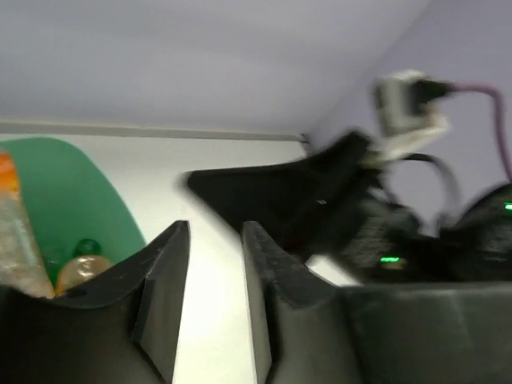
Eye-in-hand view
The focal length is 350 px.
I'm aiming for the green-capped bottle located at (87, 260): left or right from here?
left

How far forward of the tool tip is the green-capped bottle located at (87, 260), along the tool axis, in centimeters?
approx. 9.8 centimeters

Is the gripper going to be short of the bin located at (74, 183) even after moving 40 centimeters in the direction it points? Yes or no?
no

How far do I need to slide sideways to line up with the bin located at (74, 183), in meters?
left by 0.175 meters

